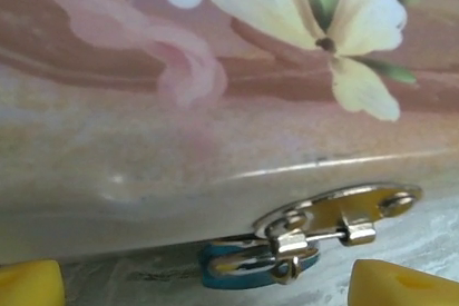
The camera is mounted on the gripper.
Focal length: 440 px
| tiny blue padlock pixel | (230,266) |
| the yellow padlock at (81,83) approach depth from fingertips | No yellow padlock in this image. |
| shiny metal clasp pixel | (339,215) |
